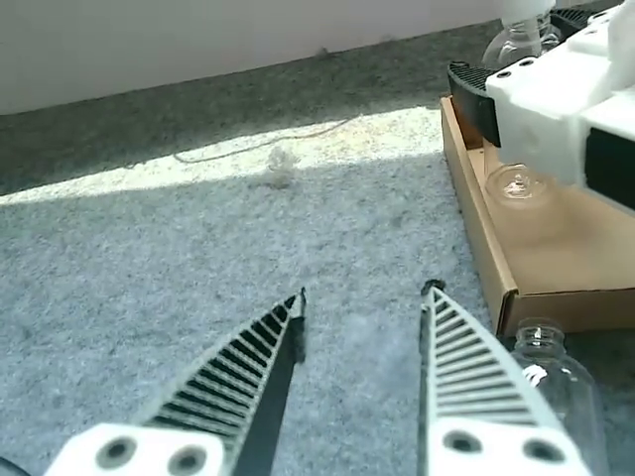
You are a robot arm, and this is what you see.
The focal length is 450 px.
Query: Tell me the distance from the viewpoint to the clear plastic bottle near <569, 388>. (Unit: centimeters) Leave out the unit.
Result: 19.6
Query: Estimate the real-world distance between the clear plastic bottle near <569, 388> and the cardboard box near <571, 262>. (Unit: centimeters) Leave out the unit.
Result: 7.1
